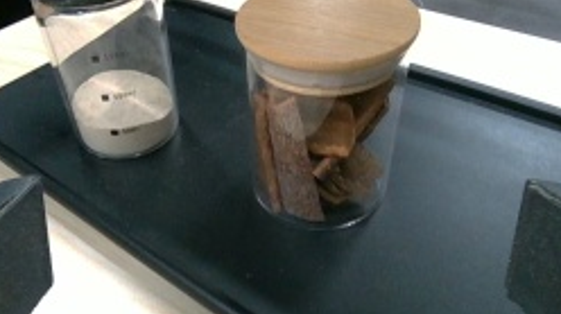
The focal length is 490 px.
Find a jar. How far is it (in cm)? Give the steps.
Location: (324, 30)
Opposite edges: (249, 103), (399, 103)
Apparent span = 399 − 249 = 150 px
True span ≈ 5.8 cm
Distance = focal length × true span ÷ apparent span = 490 × 5.8 ÷ 150 = 18.9 cm
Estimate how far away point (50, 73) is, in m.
0.33
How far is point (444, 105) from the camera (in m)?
0.28
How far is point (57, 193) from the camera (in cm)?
24.3
